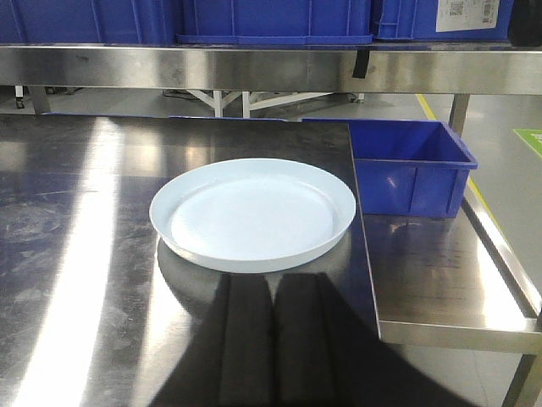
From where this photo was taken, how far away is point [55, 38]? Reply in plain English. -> About 70.3 cm.
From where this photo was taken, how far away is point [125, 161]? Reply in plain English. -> About 51.5 cm.
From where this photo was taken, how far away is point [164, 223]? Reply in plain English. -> About 37.0 cm.
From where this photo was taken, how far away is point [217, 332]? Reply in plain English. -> About 8.8 cm.
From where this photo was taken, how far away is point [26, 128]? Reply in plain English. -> About 62.4 cm.
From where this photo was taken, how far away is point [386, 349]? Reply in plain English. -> About 8.1 cm.
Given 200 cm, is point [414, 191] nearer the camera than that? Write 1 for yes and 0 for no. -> 1
